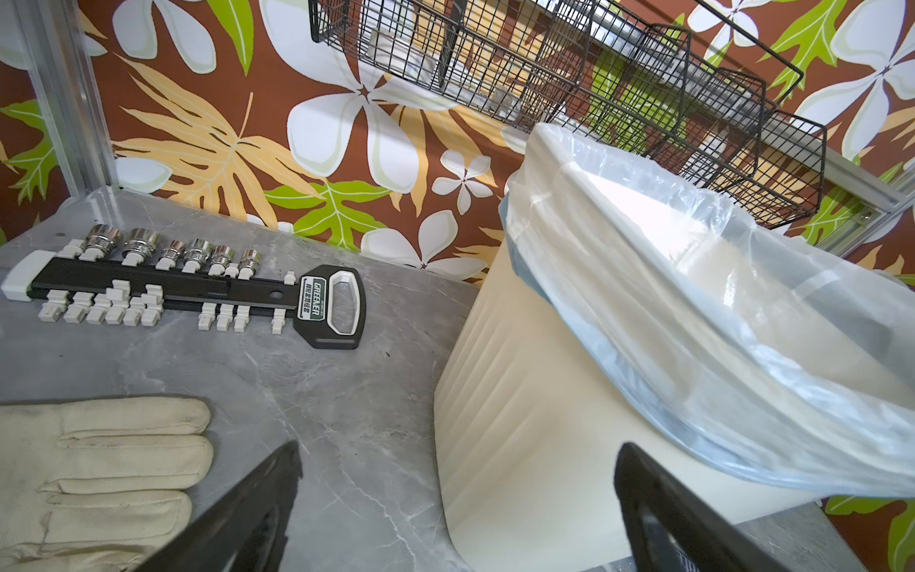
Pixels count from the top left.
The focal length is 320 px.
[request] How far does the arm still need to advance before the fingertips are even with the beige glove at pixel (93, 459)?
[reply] 3.7in
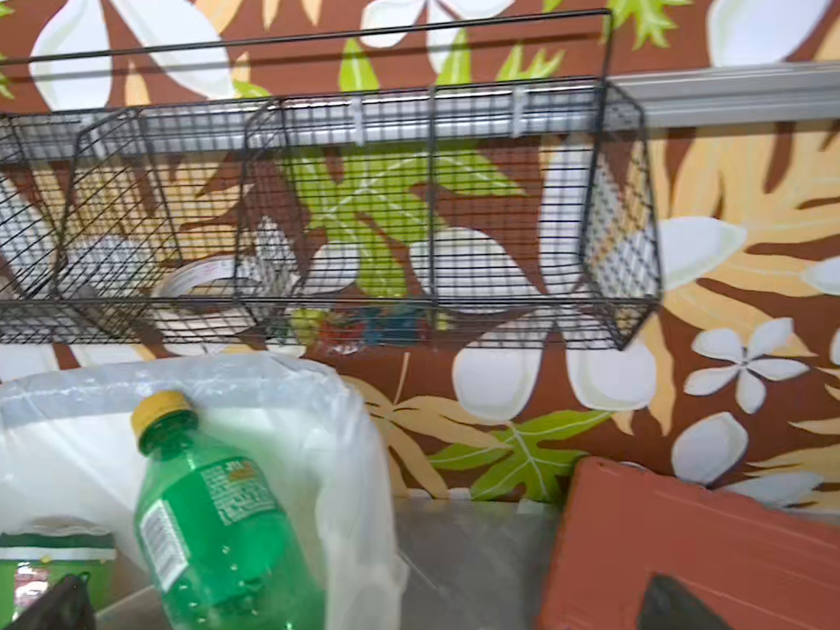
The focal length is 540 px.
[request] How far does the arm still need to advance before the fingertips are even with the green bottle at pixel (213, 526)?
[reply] 3.9in
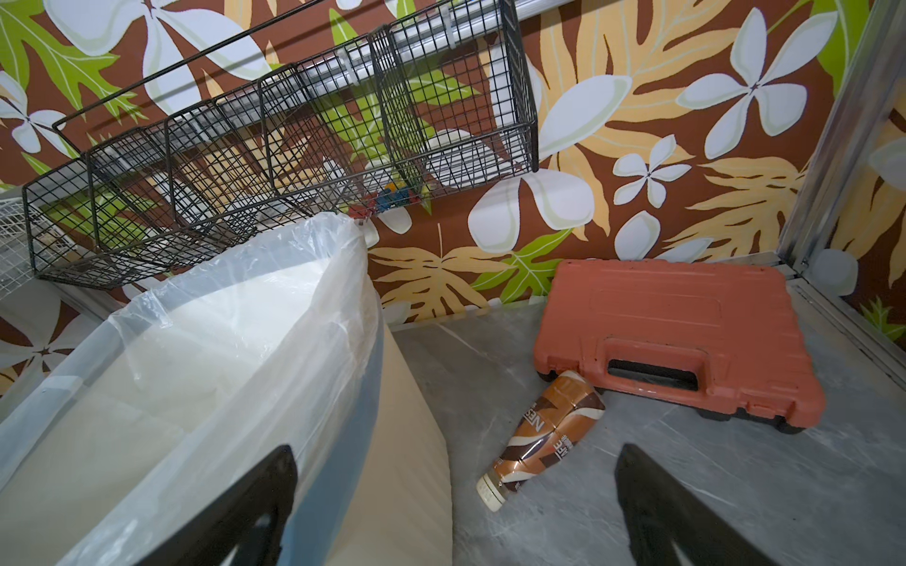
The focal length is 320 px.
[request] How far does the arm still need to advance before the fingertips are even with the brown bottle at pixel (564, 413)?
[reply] 7.2in
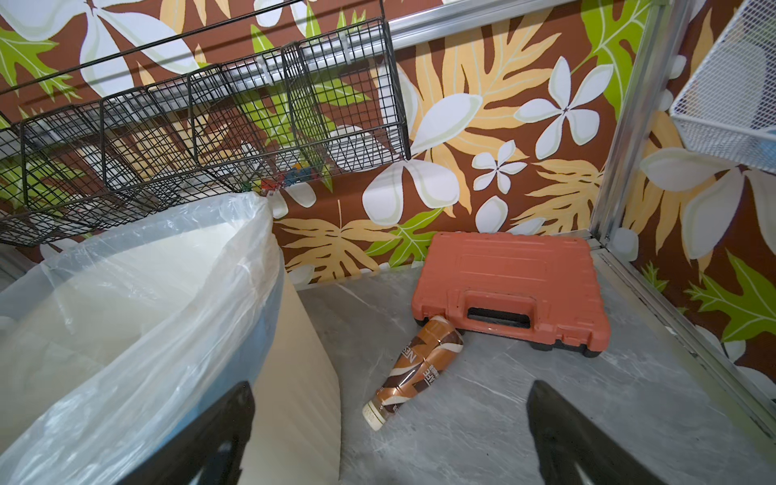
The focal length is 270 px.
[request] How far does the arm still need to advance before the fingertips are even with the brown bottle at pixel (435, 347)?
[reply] 8.2in
